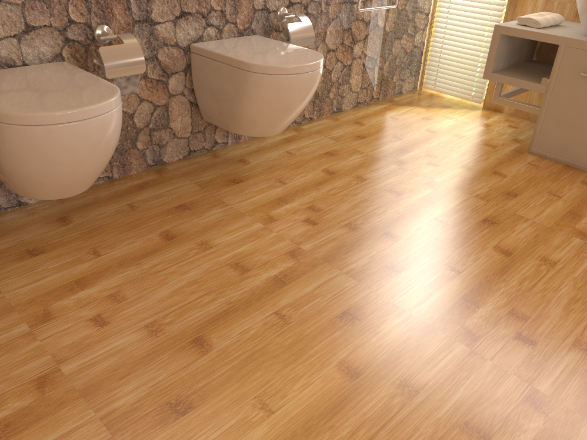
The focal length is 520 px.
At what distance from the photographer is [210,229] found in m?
1.87

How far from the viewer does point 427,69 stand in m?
3.45

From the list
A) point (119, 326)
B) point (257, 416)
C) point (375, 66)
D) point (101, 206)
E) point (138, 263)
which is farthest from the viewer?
point (375, 66)

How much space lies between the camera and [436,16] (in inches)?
129

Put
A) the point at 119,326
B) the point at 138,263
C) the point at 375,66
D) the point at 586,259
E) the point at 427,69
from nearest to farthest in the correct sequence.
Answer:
the point at 119,326
the point at 138,263
the point at 586,259
the point at 375,66
the point at 427,69

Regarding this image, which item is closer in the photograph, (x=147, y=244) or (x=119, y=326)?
(x=119, y=326)

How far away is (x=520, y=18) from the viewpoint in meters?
2.56

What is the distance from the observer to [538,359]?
138 cm

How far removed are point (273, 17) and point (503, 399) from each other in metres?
1.87

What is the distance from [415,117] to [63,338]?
2.31m

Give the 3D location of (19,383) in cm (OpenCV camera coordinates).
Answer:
(-65, 39, 124)

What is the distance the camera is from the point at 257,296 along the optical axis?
5.10ft

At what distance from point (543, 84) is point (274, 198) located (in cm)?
144

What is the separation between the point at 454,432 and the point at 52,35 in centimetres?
171

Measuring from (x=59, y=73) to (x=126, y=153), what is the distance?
0.50 meters

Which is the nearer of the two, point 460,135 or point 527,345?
point 527,345

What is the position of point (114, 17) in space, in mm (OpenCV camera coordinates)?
(-645, -728, 1880)

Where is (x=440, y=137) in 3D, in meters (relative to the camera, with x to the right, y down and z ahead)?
(0.79, -0.44, 2.78)

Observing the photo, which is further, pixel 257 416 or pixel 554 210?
pixel 554 210

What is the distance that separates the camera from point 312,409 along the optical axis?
1.21 meters

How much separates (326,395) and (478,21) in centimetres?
268

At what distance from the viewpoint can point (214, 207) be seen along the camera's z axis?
2.01 meters

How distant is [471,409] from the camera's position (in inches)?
48.5
